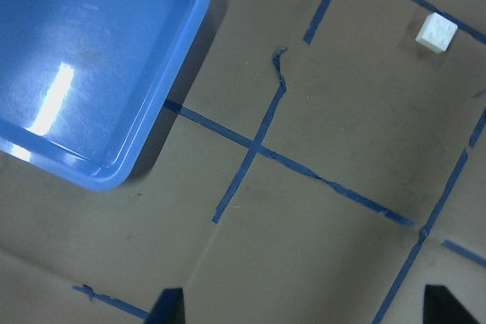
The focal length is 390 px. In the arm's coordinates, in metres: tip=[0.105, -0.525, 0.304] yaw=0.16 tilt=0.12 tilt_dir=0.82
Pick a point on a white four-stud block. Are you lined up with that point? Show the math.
White four-stud block: at (437, 31)
Going straight down, the gripper lands at: (259, 197)
Offset right in the picture ≈ 0.203 m
Offset up in the picture ≈ 0.186 m
Picture right, in the arm's axes = (cos(yaw), sin(yaw)) = (cos(0.16), sin(0.16)) = (0.987, 0.159)
Picture up, in the arm's axes = (-sin(yaw), cos(yaw)) = (-0.159, 0.987)
Move = offset right × picture right + offset up × picture up = 0.203 × (0.987, 0.159) + 0.186 × (-0.159, 0.987) = (0.171, 0.216) m
New position = tip + move = (0.105, -0.525) + (0.171, 0.216) = (0.276, -0.309) m
Distance to move = √(0.171² + 0.216²) = 0.275 m
Lined up (within 0.02 m)? 0.275 ≥ 0.02, so no
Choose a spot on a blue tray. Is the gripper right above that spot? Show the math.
Blue tray: at (100, 24)
Going straight down, the gripper lands at: (259, 197)
Offset right in the picture ≈ -0.172 m
Offset up in the picture ≈ 0.197 m
Picture right, in the arm's axes = (cos(yaw), sin(yaw)) = (cos(0.16), sin(0.16)) = (0.987, 0.159)
Picture up, in the arm's axes = (-sin(yaw), cos(yaw)) = (-0.159, 0.987)
Move = offset right × picture right + offset up × picture up = -0.172 × (0.987, 0.159) + 0.197 × (-0.159, 0.987) = (-0.201, 0.167) m
New position = tip + move = (0.105, -0.525) + (-0.201, 0.167) = (-0.096, -0.358) m
Distance to move = √((-0.201)² + 0.167²) = 0.261 m
Lined up (within 0.02 m)? 0.261 ≥ 0.02, so no
